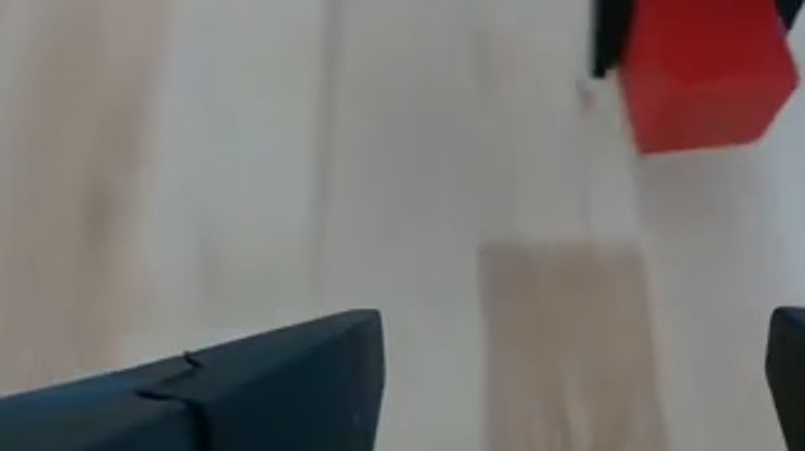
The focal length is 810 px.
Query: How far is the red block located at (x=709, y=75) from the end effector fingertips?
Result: Approximately 95 millimetres.
